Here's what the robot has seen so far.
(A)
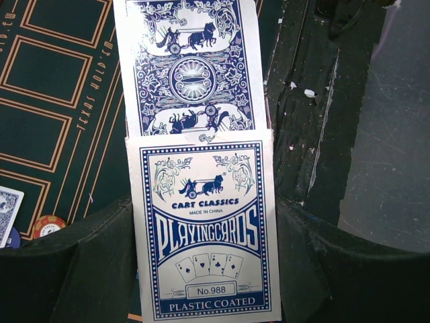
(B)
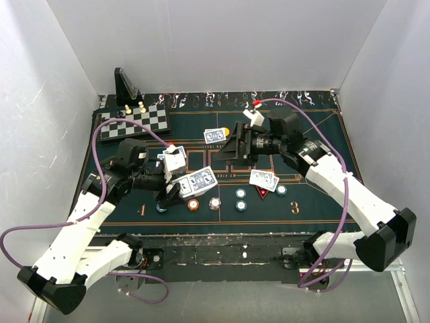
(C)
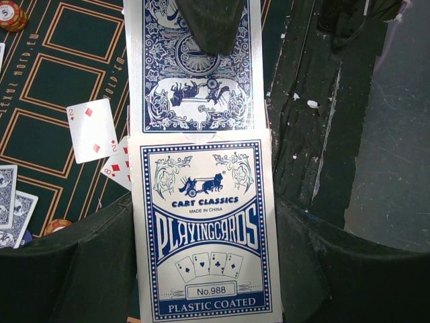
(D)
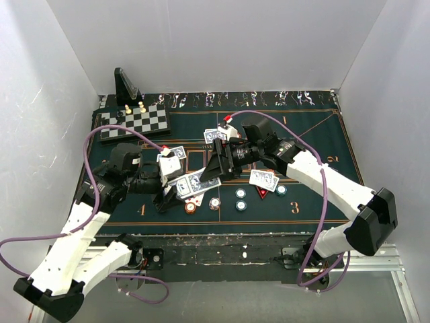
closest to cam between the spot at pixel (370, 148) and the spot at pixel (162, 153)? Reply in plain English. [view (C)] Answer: That's the spot at pixel (162, 153).
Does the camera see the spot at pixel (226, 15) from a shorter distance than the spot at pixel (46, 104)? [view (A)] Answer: Yes.
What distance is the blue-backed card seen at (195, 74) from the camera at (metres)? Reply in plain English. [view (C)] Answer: I'd estimate 0.126 meters.
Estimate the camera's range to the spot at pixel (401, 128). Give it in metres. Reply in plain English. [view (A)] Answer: It's 0.413 meters away.
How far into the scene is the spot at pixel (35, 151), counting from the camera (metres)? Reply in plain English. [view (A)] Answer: Roughly 0.352 meters.
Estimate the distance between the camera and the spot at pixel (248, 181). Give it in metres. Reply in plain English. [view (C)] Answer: 0.120 meters from the camera.
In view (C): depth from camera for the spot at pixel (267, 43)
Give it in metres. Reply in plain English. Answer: The spot at pixel (267, 43) sits about 0.422 meters away.
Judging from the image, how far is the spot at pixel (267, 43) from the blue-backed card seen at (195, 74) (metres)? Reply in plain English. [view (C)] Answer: The distance is about 0.347 meters.
